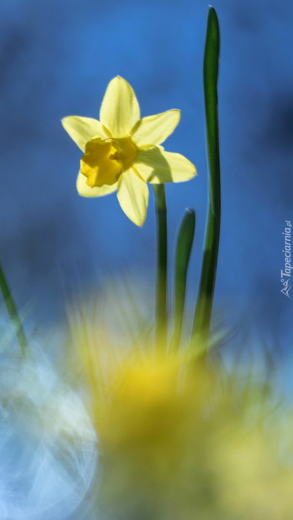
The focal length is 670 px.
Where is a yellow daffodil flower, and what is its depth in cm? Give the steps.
Location: (125, 150)
Edge pixels: (108, 85), (144, 220)
Size in pixels = sqrt((144 - 108)**2 + (220 - 85)**2) = 140 px
Real size ~ 5.9 cm
Depth = focal length * real size / size in pixels = 670 * 5.9 / 140 = 28.2 cm
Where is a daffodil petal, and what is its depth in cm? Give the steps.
Location: (119, 108)
Edge pixels: (119, 76), (119, 136)
Size in pixels = 136 - 76 = 60 px
Real size ~ 2.5 cm
Depth = focal length * real size / size in pixels = 670 * 2.5 / 60 = 27.9 cm
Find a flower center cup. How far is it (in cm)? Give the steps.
Location: (106, 160)
Edge pixels: (84, 175), (132, 142)
Size in pixels = sqrt((132 - 84)**2 + (175 - 142)**2) = 58 px
Real size ~ 2.5 cm
Depth = focal length * real size / size in pixels = 670 * 2.5 / 58 = 28.9 cm
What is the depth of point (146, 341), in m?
0.254
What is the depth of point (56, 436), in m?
0.231
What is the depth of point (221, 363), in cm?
24.8
